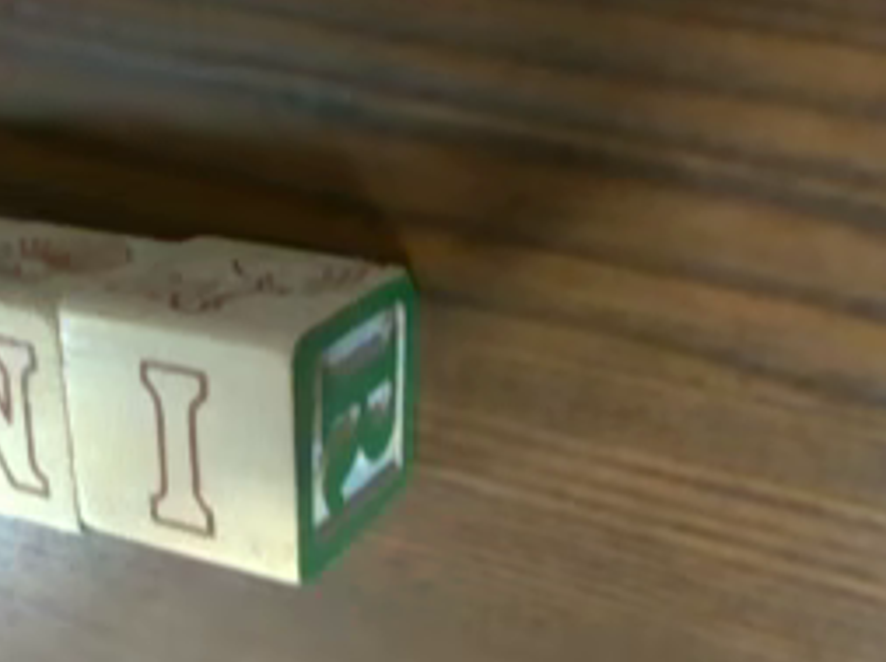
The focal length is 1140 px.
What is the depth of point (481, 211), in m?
0.135
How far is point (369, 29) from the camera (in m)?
0.134
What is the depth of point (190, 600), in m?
0.175
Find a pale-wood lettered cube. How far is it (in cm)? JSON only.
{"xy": [239, 348], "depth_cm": 11.8}
